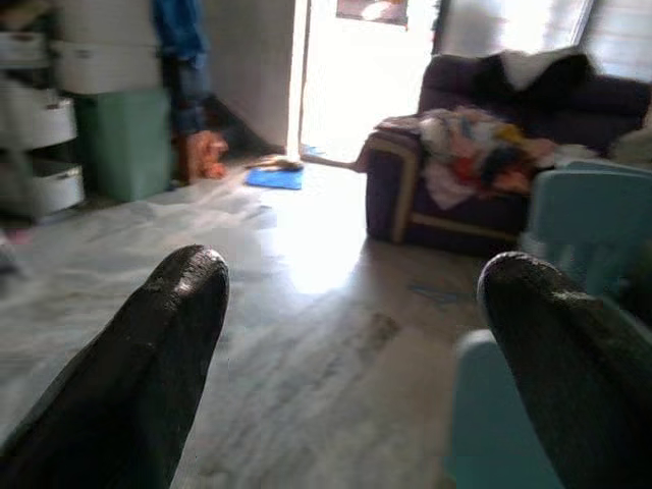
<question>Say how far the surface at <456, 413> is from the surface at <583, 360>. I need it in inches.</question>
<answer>17.2 in</answer>
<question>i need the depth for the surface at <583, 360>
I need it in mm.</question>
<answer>66 mm</answer>
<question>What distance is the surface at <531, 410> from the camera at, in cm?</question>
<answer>7.9 cm</answer>
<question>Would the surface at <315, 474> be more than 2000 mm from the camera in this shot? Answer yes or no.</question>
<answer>no</answer>
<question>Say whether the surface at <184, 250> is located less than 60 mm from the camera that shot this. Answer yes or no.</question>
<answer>no</answer>
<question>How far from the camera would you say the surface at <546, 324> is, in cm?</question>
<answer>7.6 cm</answer>
